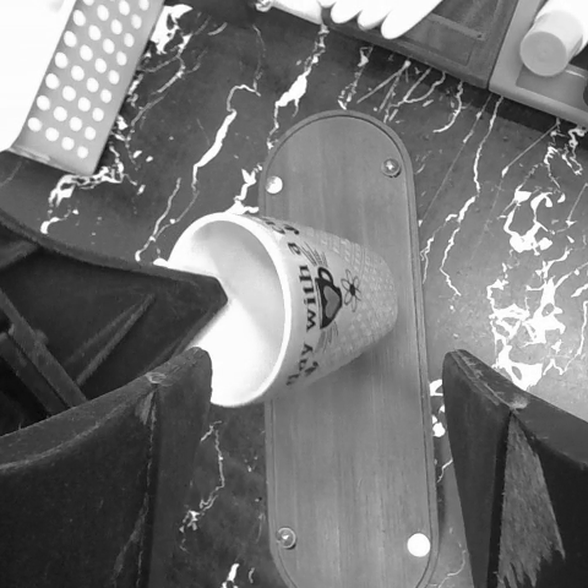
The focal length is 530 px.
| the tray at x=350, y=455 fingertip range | 7.1 in |
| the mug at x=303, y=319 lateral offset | 0.3 in left |
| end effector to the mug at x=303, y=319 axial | 1.0 in |
